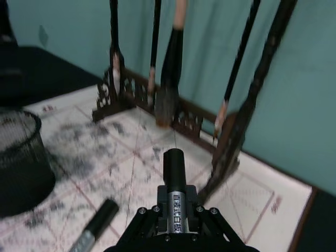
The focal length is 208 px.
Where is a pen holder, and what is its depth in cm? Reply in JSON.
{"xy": [20, 168], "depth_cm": 21.1}
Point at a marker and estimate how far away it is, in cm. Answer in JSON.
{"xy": [95, 229], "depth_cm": 22.0}
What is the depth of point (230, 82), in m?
0.219
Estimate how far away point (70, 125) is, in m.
0.382
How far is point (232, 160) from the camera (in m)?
0.267
